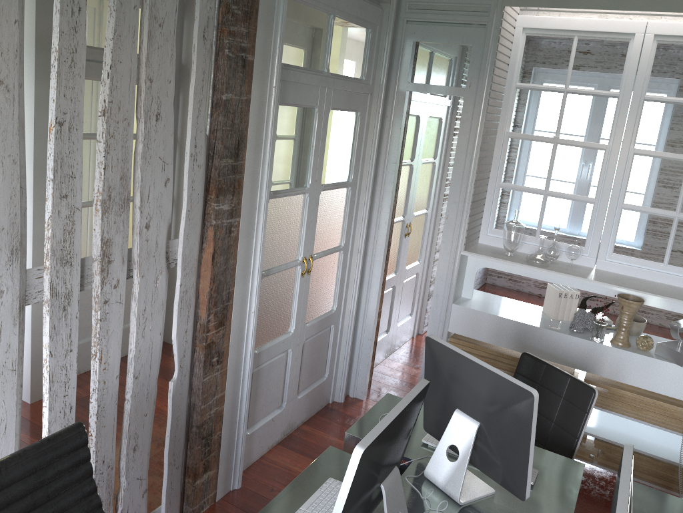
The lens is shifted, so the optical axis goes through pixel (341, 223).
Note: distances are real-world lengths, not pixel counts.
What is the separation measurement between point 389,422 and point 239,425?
1644mm

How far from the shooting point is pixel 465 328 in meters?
3.73

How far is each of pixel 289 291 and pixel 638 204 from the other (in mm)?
2119

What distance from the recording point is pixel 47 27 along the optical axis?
3.22 m

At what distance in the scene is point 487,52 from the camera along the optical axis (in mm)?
3432

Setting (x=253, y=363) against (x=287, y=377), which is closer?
(x=253, y=363)

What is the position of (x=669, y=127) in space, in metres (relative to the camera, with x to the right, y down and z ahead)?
(1.88, -0.54, 3.37)

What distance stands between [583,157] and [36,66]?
126 inches

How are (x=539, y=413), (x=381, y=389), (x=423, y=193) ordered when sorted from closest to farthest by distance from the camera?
1. (x=539, y=413)
2. (x=381, y=389)
3. (x=423, y=193)

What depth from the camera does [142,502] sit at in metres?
2.52

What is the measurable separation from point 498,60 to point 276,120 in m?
1.49

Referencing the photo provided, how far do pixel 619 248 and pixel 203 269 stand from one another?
250 cm

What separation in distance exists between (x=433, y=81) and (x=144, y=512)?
9.17 feet

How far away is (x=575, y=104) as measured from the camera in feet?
11.8

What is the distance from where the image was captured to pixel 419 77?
371 cm

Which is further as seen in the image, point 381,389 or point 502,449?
point 381,389

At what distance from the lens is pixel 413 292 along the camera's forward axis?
5210mm

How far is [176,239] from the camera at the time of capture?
2407mm

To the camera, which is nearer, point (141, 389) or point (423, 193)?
point (141, 389)

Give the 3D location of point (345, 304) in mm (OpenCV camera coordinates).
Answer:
(24, 536, 3924)

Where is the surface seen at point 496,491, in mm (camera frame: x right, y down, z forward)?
(554, 956, 2111)

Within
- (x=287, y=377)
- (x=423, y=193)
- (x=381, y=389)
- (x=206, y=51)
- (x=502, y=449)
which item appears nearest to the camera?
(x=502, y=449)

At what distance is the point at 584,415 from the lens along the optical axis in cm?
261
